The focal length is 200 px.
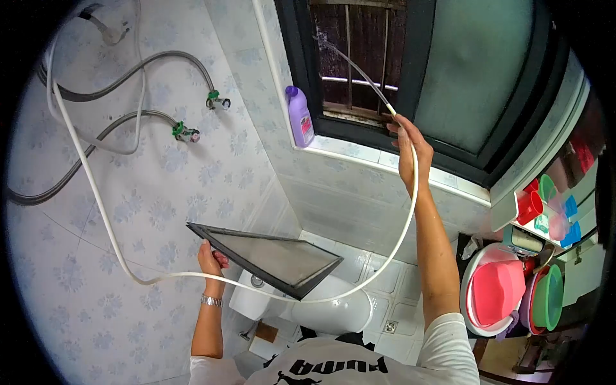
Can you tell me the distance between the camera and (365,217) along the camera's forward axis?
0.999 metres

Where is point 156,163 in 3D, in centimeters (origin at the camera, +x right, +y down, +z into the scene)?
(-36.6, -8.7, 35.8)

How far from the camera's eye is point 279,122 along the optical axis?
62.3cm

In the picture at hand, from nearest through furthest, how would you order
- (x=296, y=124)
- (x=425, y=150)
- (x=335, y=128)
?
1. (x=425, y=150)
2. (x=296, y=124)
3. (x=335, y=128)

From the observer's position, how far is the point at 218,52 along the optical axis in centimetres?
38.4

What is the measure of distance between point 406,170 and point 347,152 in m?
0.355

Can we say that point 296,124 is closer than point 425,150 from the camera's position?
No

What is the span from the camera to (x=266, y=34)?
1.125 feet

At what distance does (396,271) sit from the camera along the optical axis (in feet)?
4.370

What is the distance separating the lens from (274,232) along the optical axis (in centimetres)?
115.3

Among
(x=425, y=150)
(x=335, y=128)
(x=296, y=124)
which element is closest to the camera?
(x=425, y=150)

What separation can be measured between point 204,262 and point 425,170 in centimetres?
52.0

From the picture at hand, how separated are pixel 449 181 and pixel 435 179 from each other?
0.176 feet

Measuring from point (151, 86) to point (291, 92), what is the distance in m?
0.385

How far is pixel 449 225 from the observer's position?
0.686 meters

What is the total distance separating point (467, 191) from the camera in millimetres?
535

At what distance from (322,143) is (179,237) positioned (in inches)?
22.76

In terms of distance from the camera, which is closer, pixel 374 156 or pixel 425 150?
pixel 425 150

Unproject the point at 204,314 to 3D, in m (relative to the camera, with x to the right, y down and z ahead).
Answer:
(-0.243, 0.263, 0.351)

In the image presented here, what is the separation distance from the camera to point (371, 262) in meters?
1.462

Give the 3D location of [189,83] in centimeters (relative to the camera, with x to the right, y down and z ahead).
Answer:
(-30.5, -29.5, 36.6)

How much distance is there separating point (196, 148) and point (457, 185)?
0.844 metres

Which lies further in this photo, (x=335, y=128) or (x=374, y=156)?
(x=335, y=128)
